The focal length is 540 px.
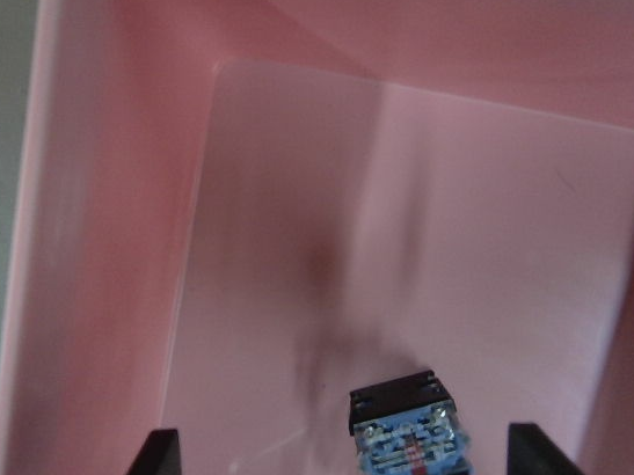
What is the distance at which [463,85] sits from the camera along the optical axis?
0.175 metres

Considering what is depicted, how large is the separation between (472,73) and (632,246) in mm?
89

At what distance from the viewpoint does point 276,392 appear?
0.651ft

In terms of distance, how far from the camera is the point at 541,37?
127 mm

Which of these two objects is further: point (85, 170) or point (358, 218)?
point (358, 218)

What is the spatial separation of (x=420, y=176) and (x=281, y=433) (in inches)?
4.23

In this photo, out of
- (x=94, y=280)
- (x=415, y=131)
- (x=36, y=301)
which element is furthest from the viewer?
(x=415, y=131)

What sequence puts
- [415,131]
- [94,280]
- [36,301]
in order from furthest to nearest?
[415,131] > [94,280] > [36,301]

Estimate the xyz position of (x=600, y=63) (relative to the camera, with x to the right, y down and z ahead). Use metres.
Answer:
(0.071, -0.044, 0.137)

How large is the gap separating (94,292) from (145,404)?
0.242 ft

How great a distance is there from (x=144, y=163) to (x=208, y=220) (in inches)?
2.01

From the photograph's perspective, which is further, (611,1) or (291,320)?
(291,320)

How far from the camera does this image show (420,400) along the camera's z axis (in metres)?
0.176

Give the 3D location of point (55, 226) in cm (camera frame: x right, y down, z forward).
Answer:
(-5.1, -0.2, 10.4)

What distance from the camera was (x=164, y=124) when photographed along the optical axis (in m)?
0.152

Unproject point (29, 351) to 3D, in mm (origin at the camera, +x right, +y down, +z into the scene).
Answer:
(-56, 22, 103)

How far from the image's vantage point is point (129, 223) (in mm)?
141

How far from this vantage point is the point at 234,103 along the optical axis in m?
0.187

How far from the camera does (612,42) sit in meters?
0.123

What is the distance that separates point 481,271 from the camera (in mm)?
195

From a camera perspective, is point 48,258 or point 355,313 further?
point 355,313

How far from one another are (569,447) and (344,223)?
119 mm

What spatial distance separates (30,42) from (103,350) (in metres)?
0.119
